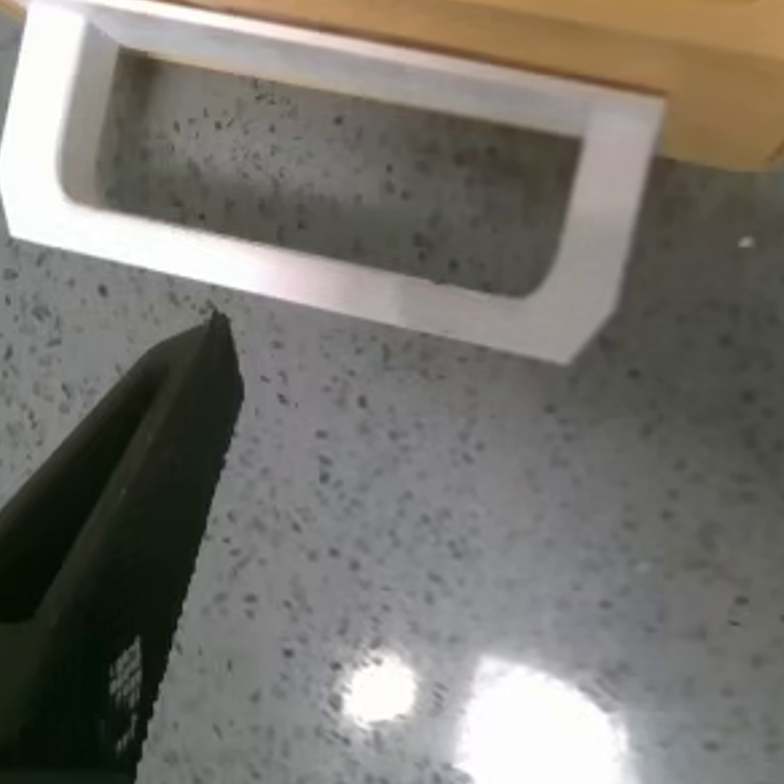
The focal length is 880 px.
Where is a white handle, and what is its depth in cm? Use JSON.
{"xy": [89, 22], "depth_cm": 19.6}
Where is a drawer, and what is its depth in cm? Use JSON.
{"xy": [691, 1], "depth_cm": 14.8}
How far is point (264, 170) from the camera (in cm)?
23.5
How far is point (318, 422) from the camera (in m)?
0.235
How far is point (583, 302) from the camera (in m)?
0.184
